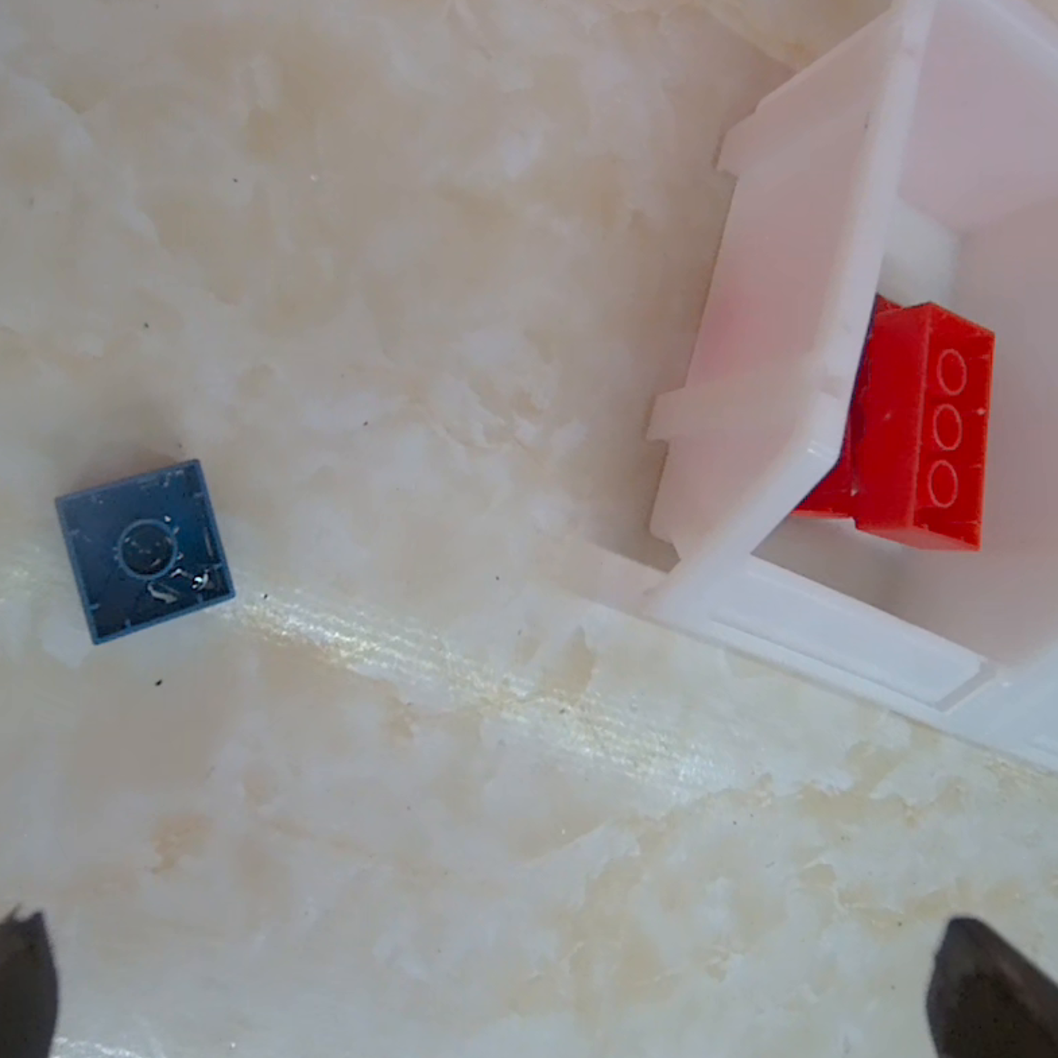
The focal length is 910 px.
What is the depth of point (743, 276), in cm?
27.9
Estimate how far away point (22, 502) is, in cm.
21.8
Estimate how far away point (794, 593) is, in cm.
24.6
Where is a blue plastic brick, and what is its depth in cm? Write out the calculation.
Location: (144, 538)
Edges: (125, 478), (164, 618)
Span in the image = sqrt((164 - 125)^2 + (618 - 478)^2) = 145 px
Physical span: about 3.2 cm
Distance from the camera = focal length * physical span / span in the image = 910 * 3.2 / 145 = 20.1 cm
